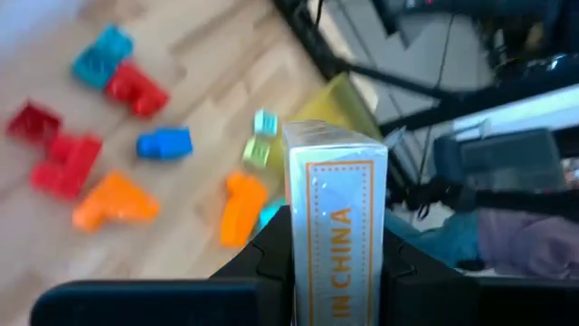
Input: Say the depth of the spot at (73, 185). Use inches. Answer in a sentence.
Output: In camera coordinates, the spot at (73, 185) has a depth of 10.7 in.
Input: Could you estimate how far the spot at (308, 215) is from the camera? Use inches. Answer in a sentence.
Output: The spot at (308, 215) appears at a camera distance of 2.4 in.
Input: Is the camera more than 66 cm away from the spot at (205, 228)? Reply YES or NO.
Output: NO
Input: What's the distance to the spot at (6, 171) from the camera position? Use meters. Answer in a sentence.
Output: The estimated depth of the spot at (6, 171) from the camera is 0.264 m.
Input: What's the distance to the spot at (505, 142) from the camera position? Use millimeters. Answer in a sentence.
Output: The distance between the lens and the spot at (505, 142) is 2376 mm.
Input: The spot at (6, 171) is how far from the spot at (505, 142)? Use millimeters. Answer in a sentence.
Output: From the spot at (505, 142) to the spot at (6, 171) it is 2920 mm.
